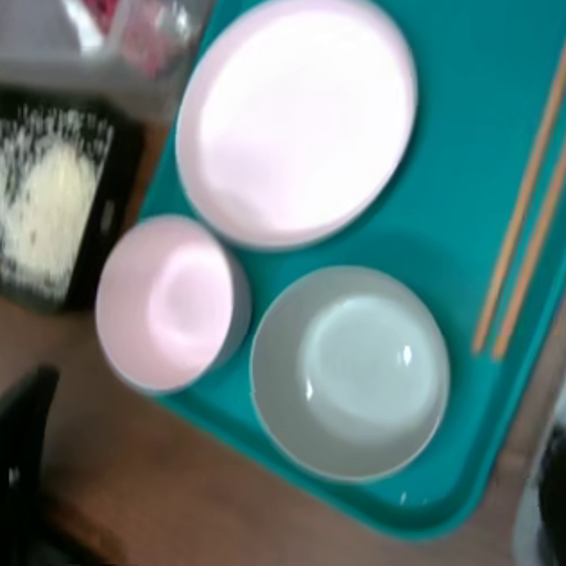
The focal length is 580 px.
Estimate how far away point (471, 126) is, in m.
0.363
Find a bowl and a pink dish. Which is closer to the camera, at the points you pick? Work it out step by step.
Bowl: at (348, 351), depth ≈ 37.7 cm
Pink dish: at (300, 101), depth ≈ 42.1 cm
Compare the depths: 37.7 < 42.1
Closer: bowl
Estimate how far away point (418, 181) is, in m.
0.375
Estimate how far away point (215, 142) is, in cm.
45.0
